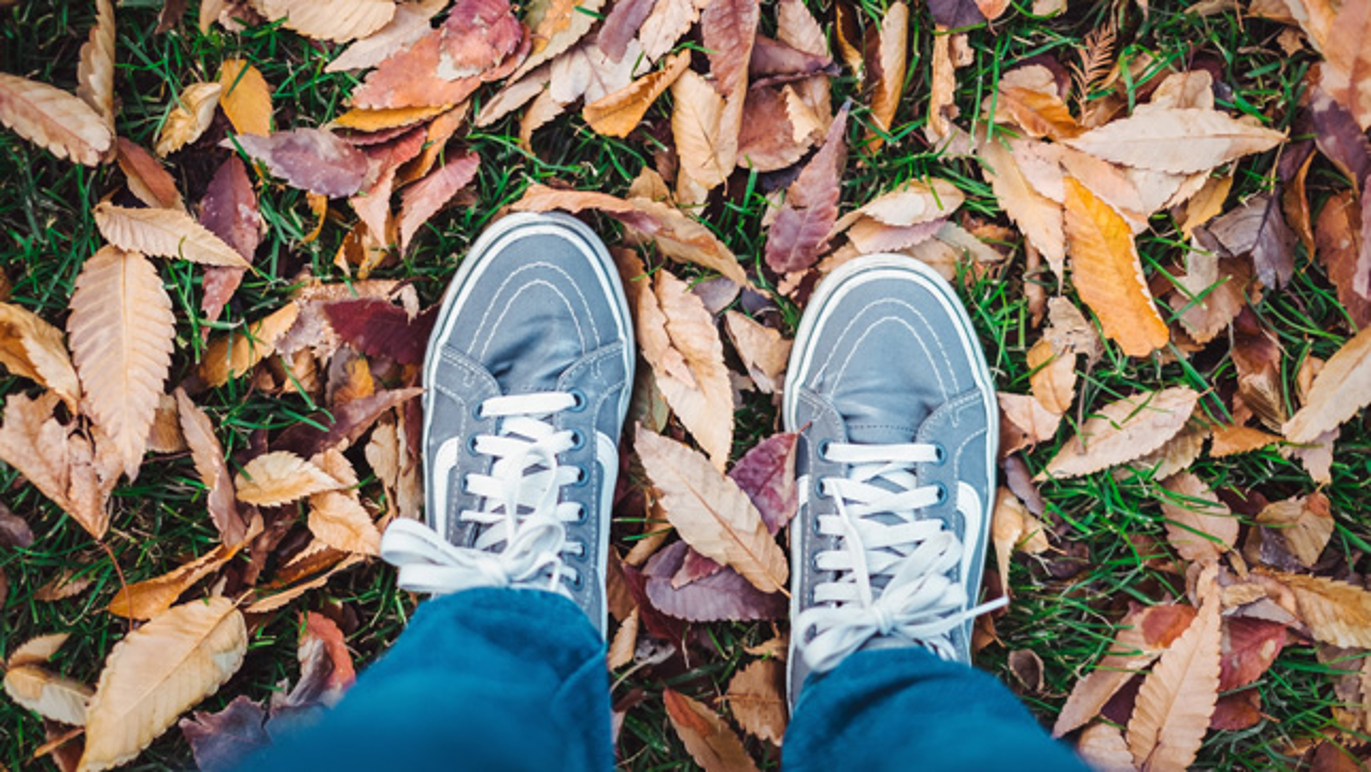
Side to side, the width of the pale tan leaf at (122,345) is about 52 mm.
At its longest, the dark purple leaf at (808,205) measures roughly 95 mm.
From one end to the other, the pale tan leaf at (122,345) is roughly 121 mm.
